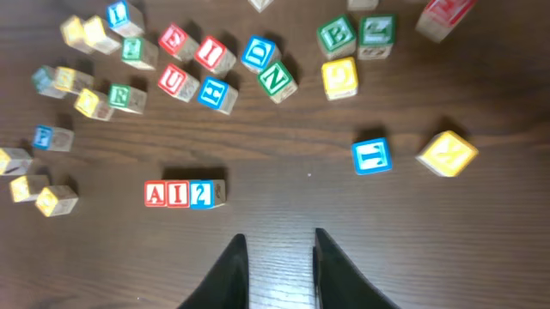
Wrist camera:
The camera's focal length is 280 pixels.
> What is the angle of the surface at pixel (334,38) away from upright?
88°
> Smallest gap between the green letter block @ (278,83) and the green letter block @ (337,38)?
3.9 cm
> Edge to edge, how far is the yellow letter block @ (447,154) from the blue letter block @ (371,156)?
2.1 cm
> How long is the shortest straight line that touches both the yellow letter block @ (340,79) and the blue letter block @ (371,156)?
4.9 cm
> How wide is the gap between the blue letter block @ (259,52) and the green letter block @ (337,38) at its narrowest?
4.3 cm
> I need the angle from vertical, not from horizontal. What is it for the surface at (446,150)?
88°
